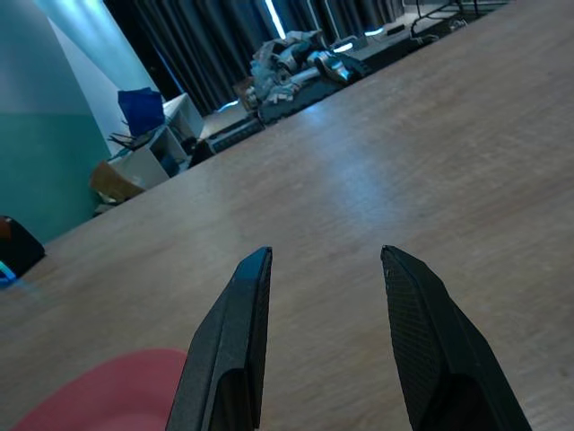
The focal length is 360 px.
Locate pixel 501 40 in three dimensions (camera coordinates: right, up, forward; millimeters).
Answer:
(254, 207, 425)

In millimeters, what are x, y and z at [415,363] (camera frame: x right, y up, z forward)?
(28, -32, 78)

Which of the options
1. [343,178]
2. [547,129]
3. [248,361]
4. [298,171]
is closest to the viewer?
[248,361]

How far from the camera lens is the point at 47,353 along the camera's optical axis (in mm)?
325

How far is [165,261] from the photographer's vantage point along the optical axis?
360 mm

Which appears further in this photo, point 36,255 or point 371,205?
point 36,255

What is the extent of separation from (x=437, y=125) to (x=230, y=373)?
0.33m

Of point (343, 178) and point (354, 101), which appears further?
point (354, 101)

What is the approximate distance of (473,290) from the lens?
0.18 m

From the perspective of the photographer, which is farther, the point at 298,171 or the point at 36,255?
the point at 36,255

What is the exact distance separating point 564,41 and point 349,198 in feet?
0.90

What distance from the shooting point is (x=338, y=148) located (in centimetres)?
39.1

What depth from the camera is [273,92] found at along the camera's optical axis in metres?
1.68

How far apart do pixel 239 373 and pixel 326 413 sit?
123 mm

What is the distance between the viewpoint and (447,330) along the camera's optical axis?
71 mm

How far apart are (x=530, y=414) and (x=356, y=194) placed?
0.640 feet

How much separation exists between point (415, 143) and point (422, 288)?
275 mm

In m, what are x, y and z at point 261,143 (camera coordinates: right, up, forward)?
(-0.038, 0.101, 0.512)

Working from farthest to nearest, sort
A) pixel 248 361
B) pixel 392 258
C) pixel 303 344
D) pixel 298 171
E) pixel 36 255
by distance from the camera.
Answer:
pixel 36 255 > pixel 298 171 > pixel 303 344 > pixel 392 258 > pixel 248 361

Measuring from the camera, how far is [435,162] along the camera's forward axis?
0.29m

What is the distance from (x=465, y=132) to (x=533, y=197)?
0.358 ft

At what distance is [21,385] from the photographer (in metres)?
0.30

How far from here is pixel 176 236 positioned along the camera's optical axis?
1.302 ft
